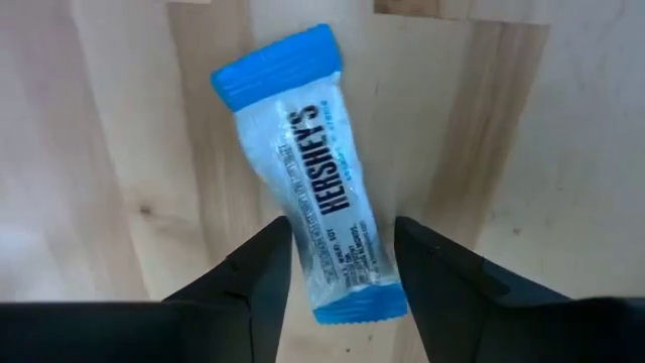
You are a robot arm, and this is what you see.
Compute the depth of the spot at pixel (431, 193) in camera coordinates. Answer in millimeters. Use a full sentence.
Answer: The spot at pixel (431, 193) appears at a camera distance of 104 mm.
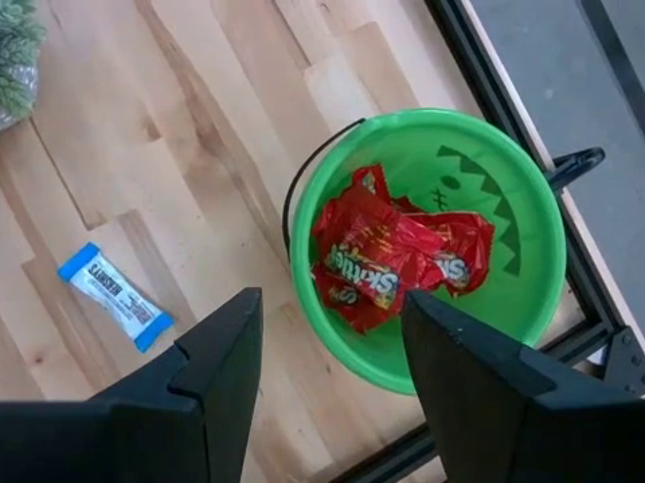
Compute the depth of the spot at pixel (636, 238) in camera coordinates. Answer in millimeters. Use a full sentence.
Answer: The spot at pixel (636, 238) appears at a camera distance of 1443 mm.
